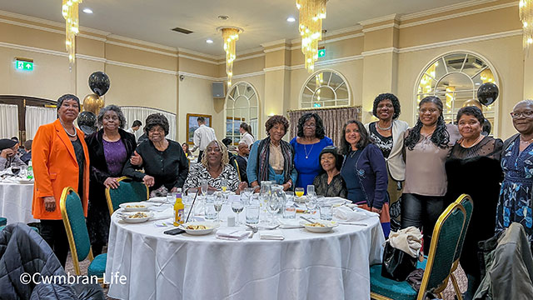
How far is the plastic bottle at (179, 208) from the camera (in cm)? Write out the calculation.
Edge pixels: (179, 190), (179, 225)
Physical size ≈ 21.7 cm
Size in the image = 225 − 190 = 35 px
Focal length ≈ 350 px
Depth = focal length × physical size / size in the image = 350 × 21.7 / 35 = 217.0 cm
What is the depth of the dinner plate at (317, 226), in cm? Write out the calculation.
Edge pixels: (302, 225), (337, 225)
Physical size ≈ 20.1 cm
Size in the image = 337 − 302 = 35 px
Depth = focal length × physical size / size in the image = 350 × 20.1 / 35 = 201.0 cm
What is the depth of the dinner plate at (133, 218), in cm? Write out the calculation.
Edge pixels: (119, 216), (152, 216)
Physical size ≈ 20.3 cm
Size in the image = 152 − 119 = 33 px
Depth = focal length × physical size / size in the image = 350 × 20.3 / 33 = 215.3 cm
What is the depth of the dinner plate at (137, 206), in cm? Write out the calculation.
Edge pixels: (119, 207), (151, 205)
Physical size ≈ 23.1 cm
Size in the image = √((151 − 119)² + (207 − 205)²) = 32 px
Depth = focal length × physical size / size in the image = 350 × 23.1 / 32 = 252.7 cm
